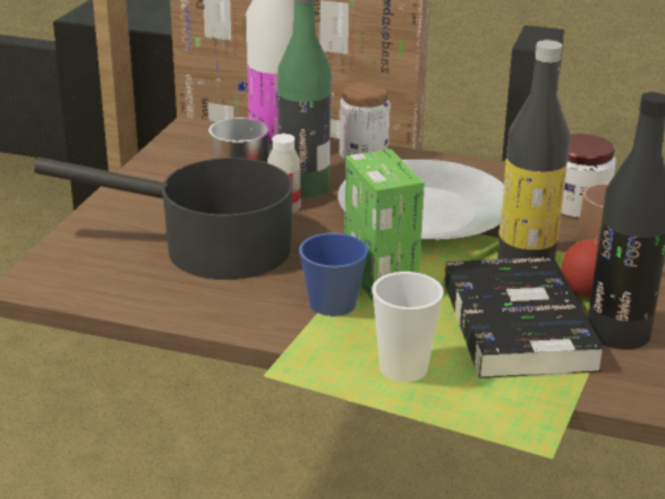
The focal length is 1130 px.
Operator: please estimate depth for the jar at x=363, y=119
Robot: 171cm.
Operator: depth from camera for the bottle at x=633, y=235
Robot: 125cm.
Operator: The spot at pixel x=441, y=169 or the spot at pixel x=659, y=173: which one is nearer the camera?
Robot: The spot at pixel x=659, y=173.
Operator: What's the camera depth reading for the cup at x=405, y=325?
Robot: 122cm.
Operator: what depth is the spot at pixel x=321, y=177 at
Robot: 165cm.
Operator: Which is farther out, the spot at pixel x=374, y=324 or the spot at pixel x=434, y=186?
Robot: The spot at pixel x=434, y=186.
